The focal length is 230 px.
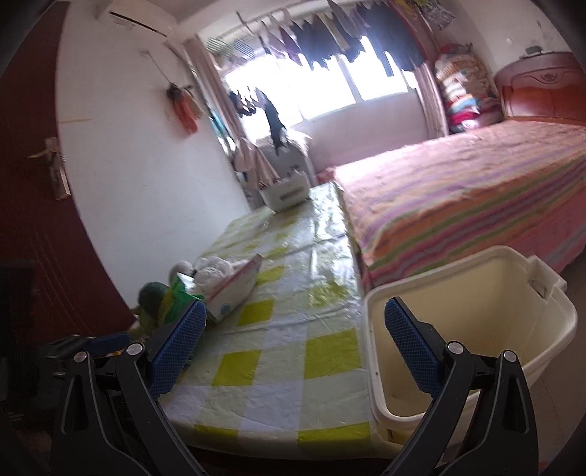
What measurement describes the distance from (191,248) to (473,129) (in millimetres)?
2782

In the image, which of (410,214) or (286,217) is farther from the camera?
(286,217)

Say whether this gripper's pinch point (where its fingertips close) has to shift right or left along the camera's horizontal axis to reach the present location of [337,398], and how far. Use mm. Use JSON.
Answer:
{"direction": "right", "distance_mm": 34}

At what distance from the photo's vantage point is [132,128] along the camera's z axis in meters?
0.80

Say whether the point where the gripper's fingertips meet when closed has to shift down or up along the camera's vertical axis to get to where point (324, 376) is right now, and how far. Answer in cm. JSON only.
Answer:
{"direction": "down", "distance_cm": 8.8}

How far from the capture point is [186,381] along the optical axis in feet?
0.72

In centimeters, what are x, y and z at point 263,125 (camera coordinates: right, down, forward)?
(-33.4, -122.2, 216.0)

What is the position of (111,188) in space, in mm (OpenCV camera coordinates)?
(-724, -203, 657)

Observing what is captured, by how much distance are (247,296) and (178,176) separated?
1.02 meters

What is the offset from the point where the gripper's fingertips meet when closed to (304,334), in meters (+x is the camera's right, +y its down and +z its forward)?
(0.010, 0.072, 0.113)

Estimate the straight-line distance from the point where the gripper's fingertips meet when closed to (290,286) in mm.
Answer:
234

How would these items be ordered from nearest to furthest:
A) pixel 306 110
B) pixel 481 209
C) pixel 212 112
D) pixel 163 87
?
pixel 481 209, pixel 163 87, pixel 212 112, pixel 306 110

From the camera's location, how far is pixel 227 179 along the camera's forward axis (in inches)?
66.50

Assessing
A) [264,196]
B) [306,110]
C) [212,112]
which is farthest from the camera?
[306,110]

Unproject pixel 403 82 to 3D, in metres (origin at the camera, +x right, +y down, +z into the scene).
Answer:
(1.444, -2.079, 2.180)

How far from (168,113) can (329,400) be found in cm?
156.3

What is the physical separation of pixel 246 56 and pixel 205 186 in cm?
180.0

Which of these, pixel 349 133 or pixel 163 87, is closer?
pixel 163 87

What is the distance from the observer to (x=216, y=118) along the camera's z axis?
1.66 meters

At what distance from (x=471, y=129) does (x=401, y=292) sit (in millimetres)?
2603

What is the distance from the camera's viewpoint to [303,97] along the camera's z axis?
96.59 inches

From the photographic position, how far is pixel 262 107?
186.5 cm

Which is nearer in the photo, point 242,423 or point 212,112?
point 242,423

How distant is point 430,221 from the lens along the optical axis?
1.231 feet

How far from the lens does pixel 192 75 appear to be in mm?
1444

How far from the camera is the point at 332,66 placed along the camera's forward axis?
2.23 meters

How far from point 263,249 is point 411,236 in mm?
366
